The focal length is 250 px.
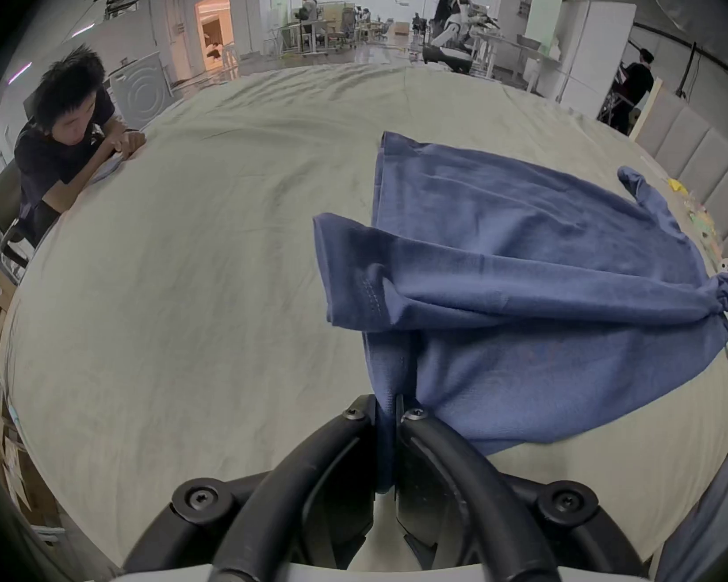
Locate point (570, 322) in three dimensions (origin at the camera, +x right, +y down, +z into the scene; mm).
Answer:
(144, 23, 137)

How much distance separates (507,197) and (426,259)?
12.3 centimetres

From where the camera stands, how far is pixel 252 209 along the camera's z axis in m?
0.205

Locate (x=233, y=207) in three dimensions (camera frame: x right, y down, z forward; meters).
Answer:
(-0.123, -0.077, 0.209)

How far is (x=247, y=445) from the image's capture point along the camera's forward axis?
0.369ft

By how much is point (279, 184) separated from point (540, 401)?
10.72 inches

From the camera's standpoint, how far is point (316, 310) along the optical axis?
154mm

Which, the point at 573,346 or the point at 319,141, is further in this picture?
the point at 319,141

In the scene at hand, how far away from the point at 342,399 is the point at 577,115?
1.084m

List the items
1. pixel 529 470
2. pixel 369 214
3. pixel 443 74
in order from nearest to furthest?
pixel 529 470
pixel 369 214
pixel 443 74

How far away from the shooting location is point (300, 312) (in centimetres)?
15.4

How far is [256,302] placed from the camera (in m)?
0.158

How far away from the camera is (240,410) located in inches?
4.82

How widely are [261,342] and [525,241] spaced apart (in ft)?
0.671

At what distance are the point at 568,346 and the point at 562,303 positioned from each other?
3.1 cm

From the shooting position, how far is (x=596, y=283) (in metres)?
0.139

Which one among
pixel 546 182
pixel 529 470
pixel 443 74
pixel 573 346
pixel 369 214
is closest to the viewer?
pixel 529 470

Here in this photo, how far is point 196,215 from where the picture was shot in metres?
0.207

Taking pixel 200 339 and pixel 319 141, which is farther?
pixel 319 141

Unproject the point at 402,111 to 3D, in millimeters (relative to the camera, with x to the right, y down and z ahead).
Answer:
(54, -280, 325)

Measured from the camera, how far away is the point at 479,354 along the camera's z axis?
0.424 feet

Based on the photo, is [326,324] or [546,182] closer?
[326,324]

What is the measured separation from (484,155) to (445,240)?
0.159 meters
